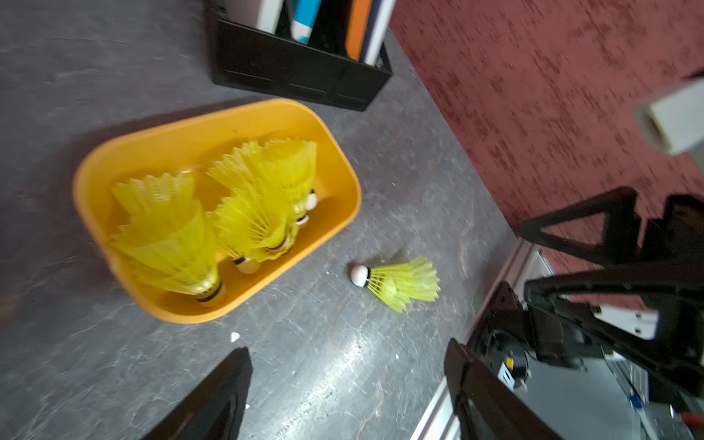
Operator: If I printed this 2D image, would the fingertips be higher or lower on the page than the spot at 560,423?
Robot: higher
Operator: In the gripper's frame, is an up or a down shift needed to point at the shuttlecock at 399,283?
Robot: down
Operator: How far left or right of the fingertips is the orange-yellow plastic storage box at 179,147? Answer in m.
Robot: left by 0.170 m
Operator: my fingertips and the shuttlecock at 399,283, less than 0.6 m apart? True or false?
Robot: true
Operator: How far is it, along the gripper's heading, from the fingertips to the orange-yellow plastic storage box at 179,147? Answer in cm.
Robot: 19.0 cm
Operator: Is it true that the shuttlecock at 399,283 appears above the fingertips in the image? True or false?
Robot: true
